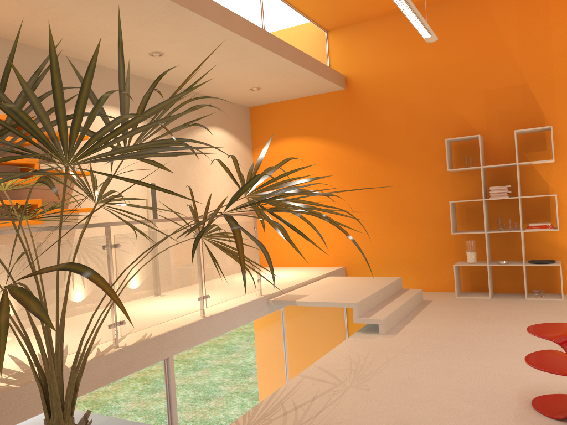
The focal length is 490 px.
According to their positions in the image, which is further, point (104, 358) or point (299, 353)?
point (299, 353)

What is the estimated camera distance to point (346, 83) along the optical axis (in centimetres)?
716

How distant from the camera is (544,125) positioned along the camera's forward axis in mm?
5983

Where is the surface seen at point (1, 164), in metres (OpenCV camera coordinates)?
(-2.43, -0.41, 4.23)

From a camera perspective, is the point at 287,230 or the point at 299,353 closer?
the point at 299,353

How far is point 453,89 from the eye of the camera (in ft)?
21.2

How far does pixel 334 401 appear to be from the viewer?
3.16 m

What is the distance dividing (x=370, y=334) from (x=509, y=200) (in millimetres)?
2829

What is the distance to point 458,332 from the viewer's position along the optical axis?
458 cm

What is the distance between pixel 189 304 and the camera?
419cm

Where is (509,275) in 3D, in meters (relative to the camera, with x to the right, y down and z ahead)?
(2.86, 0.80, 6.23)

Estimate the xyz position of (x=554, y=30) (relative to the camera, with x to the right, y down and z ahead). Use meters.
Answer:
(3.25, -2.18, 5.89)

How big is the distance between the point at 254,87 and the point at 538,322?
14.6 ft

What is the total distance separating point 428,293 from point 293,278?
1825 mm

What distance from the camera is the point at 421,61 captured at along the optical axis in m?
6.64

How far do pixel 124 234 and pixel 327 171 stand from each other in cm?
425

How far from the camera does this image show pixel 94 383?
325cm

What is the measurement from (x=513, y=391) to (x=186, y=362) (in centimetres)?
249

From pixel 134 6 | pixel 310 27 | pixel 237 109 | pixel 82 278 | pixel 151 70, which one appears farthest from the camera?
pixel 237 109

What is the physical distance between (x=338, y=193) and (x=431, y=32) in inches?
121

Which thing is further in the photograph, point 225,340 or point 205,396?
point 225,340

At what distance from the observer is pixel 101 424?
3.33 m

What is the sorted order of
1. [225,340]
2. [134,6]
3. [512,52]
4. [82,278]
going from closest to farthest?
[82,278] → [134,6] → [225,340] → [512,52]
